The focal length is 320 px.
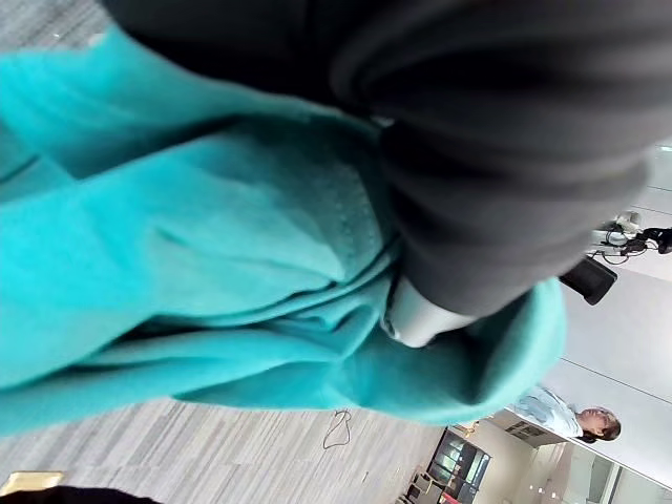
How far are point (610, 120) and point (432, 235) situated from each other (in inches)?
1.27

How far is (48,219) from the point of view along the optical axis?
65mm

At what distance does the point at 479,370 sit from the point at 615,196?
0.054 metres

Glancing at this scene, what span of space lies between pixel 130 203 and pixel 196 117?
23 millimetres

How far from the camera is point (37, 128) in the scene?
72mm

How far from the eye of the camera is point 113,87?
64mm

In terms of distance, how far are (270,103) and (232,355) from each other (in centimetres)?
6.1

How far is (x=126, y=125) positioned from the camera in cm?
7.0

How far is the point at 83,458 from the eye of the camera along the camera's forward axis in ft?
2.647

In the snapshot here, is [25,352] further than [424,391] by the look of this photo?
No

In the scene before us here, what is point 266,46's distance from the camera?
5.7cm

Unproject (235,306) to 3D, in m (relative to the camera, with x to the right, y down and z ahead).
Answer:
(-0.027, 0.010, 0.079)

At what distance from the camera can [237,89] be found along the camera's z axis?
6.4 cm

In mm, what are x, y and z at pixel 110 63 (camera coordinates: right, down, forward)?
(-46, -40, 61)

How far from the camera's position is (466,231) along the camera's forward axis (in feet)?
0.199

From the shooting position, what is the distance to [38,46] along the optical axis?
485mm

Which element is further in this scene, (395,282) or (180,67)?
(395,282)

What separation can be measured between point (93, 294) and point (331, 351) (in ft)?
0.187

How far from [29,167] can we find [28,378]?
50mm

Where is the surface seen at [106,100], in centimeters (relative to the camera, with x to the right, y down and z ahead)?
(-5.0, -3.5, 6.6)

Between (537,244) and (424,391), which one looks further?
(424,391)
